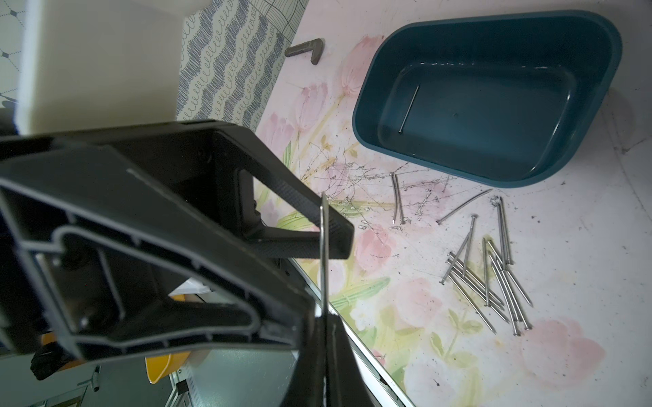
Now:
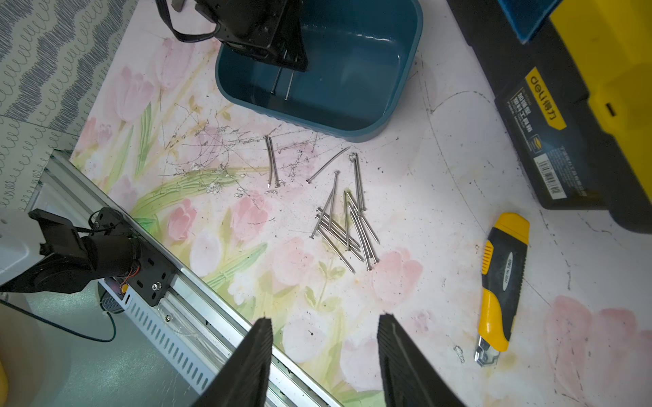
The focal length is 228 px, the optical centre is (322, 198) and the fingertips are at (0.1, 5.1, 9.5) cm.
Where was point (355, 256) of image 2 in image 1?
[496, 314]
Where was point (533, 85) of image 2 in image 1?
out of view
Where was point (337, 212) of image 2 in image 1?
[474, 260]
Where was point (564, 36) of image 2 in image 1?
out of view
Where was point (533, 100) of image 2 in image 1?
out of view
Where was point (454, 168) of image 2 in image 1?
out of view
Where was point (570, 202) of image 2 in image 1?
out of view
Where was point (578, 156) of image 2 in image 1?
out of view
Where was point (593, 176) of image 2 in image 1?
out of view
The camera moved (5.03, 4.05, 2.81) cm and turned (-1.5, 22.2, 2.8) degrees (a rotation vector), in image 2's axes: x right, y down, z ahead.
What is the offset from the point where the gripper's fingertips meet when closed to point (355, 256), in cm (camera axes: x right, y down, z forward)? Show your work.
Match in image 1: (496, 314)
Lens distortion: small
Corrected for the turn = (496, 314) rotated by (1.5, -22.2, -2.8) degrees = (387, 282)
Parallax in x = 387 - 355 = 32 px
Pixels from centre = 387 - 322 = 65 px
Depth = (focal length * move right - pixels from centre * move ahead) / parallax = (228 * 5.03 - 65 * 2.81) / 32 = (1146.84 - 182.65) / 32 = 964.19 / 32 = 30.1 cm
Right of the camera ≈ 4.3 cm
Down from the camera ≈ 7.2 cm
Offset = (right, down, depth) - fingertips = (4.3, 7.2, 30.1) - (0.1, 5.1, 9.5) = (4.2, 2.1, 20.6) cm
Between the fingers? no
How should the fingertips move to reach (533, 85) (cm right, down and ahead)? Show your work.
Match in image 1: out of view, so can't triangulate
Depth ≈ 20.0 cm
Right of the camera ≈ 18.5 cm
Down from the camera ≈ -9.3 cm
Offset = (right, down, depth) - fingertips = (18.5, -9.3, 20.0) - (0.1, 5.1, 9.5) = (18.4, -14.4, 10.5) cm
Between the fingers? no
